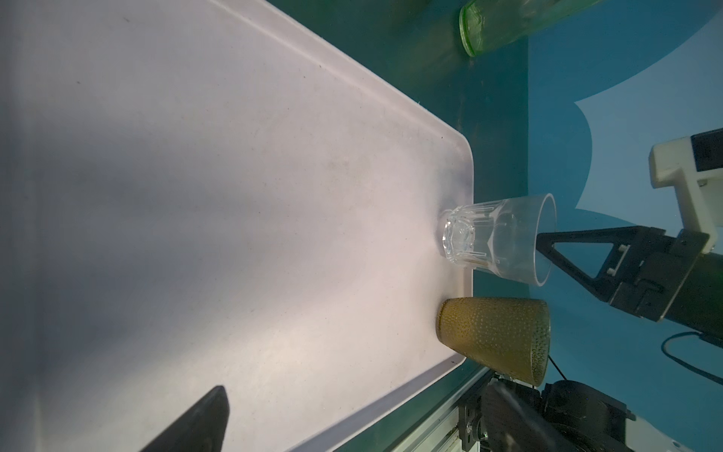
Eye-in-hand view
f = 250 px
- Measure the straight-line distance from the point at x=423, y=439 to the point at x=227, y=218. In cm, please. Return JSON.
- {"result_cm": 29.8}
- For the log: distance between the point at x=246, y=45 and the point at x=596, y=119, in cm? Return JSON.
- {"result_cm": 68.4}
- How much more distant from the viewpoint is the point at x=596, y=119 than the point at x=239, y=274, in cm? Return JSON.
- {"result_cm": 37.4}
